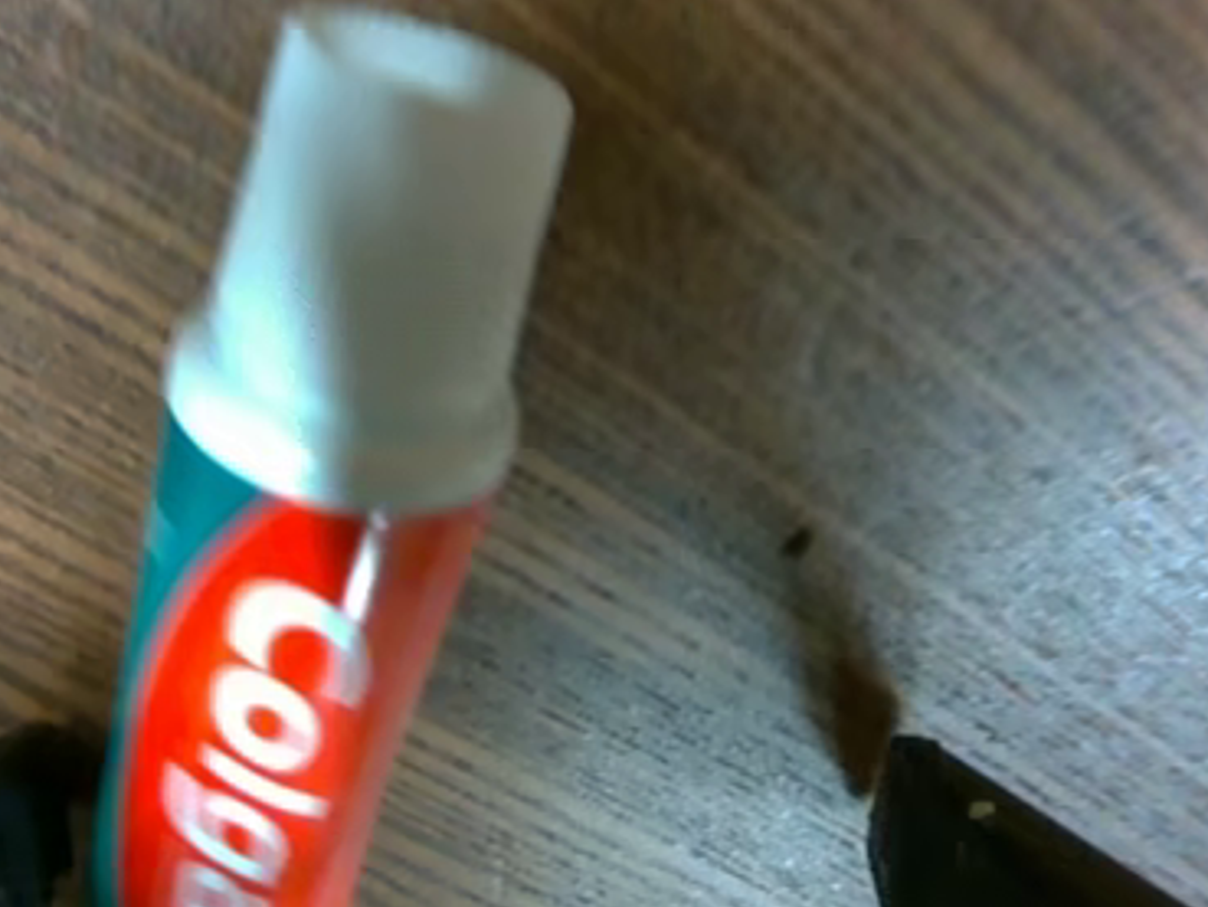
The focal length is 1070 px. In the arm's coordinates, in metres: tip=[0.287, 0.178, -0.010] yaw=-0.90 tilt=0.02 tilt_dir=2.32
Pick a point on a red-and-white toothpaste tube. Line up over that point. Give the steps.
Red-and-white toothpaste tube: pixel (335, 456)
Going straight down, the gripper lands at: (462, 767)
Error right in the image ≈ -0.008 m
Error up in the image ≈ 0.040 m
Image right, in the arm's axes = (cos(yaw), sin(yaw)) = (cos(-0.90), sin(-0.90)) = (0.622, -0.783)
Image up, in the arm's axes = (-sin(yaw), cos(yaw)) = (0.783, 0.622)
Move = error right × image right + error up × image up = -0.008 × (0.622, -0.783) + 0.040 × (0.783, 0.622) = (0.026, 0.031) m
Goal = tip + move = (0.287, 0.178) + (0.026, 0.031) = (0.313, 0.209) m
Length of the move = √(0.026² + 0.031²) = 0.040 m
Already lined up (within 0.02 m)? 0.040 ≥ 0.02, so no
